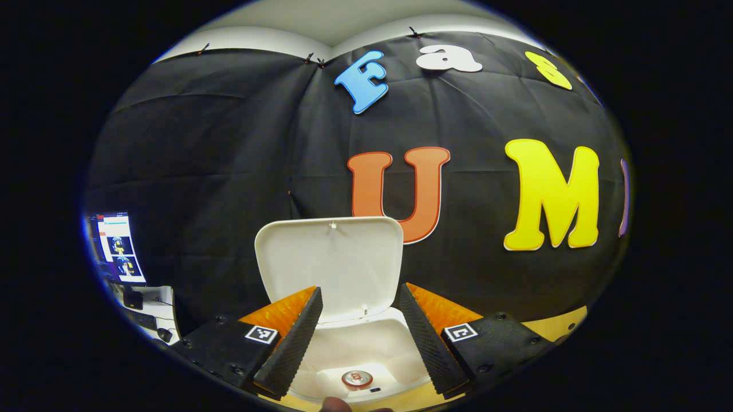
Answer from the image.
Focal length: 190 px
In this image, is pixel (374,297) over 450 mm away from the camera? no
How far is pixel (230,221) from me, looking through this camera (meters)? Depth: 0.561 m.
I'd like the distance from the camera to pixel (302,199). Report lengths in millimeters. I'd say 682 mm.
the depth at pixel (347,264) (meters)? Estimated at 0.228 m.
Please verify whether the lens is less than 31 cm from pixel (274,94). no
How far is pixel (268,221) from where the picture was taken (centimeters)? 65.7 cm or so.
